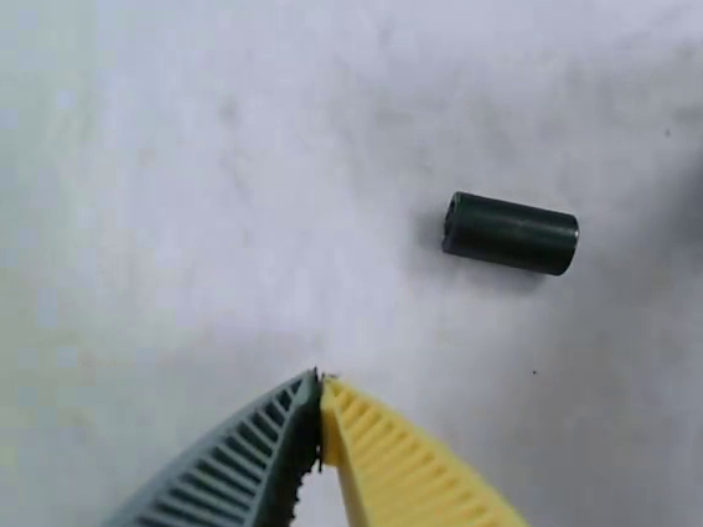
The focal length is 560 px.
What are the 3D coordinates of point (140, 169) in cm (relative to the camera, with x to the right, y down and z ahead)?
(-6.1, -2.7, 16.4)

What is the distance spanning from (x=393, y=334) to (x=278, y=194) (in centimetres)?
5.3

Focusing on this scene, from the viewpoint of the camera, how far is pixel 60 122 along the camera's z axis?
16.7 centimetres

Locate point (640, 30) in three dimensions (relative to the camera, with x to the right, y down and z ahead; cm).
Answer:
(9.7, -7.8, 18.7)

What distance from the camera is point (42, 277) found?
0.153m

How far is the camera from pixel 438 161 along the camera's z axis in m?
0.169

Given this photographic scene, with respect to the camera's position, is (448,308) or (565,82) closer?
(448,308)

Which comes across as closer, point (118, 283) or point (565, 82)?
point (118, 283)

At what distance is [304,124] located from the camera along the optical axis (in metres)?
0.171

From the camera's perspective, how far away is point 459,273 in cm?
15.9

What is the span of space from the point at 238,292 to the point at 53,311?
1.92 inches

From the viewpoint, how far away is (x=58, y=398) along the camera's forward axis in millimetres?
144

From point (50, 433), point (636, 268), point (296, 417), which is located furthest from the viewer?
point (636, 268)

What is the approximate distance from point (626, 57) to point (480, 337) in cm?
10.8

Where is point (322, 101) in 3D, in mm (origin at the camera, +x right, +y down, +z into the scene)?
(-9, -50, 174)

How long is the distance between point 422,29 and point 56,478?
0.548 feet

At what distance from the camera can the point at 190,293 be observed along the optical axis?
154mm

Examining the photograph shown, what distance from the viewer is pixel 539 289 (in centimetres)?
15.9

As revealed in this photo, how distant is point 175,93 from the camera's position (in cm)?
17.2

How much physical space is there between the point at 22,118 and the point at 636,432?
0.640 ft

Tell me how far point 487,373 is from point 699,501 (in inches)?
2.49

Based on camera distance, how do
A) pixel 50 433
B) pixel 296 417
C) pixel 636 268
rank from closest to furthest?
pixel 296 417 → pixel 50 433 → pixel 636 268
